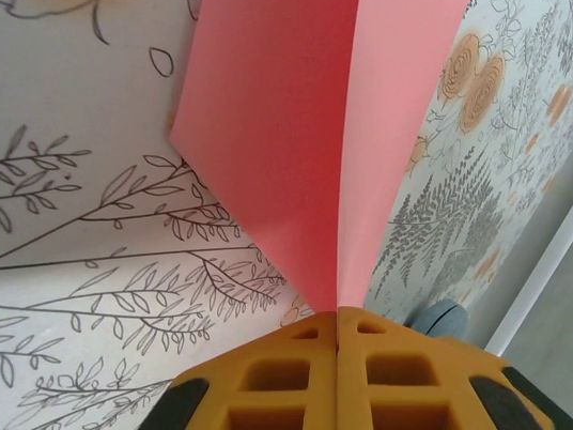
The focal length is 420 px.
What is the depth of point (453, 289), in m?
0.403
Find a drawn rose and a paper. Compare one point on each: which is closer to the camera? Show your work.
Drawn rose: at (486, 82), depth ~ 20.0 cm
Paper: at (292, 63), depth ~ 6.8 cm
Depths: 6.8 < 20.0
Answer: paper
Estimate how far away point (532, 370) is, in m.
0.635
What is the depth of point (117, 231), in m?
0.083
